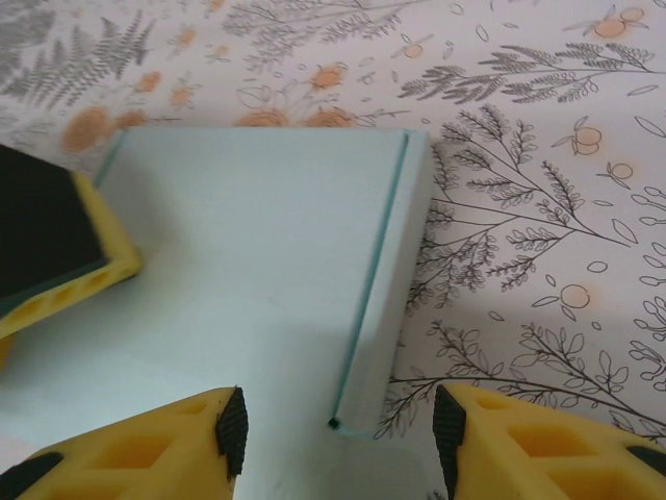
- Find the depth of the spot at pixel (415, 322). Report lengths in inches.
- 6.2 inches
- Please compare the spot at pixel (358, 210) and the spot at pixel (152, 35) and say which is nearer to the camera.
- the spot at pixel (358, 210)
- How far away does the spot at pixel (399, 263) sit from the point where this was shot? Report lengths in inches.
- 5.2 inches
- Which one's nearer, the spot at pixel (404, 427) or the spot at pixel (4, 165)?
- the spot at pixel (4, 165)
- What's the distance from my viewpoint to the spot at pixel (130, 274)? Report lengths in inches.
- 6.0 inches
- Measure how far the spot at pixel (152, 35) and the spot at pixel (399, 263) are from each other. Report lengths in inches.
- 11.4 inches
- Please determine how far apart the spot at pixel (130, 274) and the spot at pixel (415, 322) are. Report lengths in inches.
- 4.4 inches
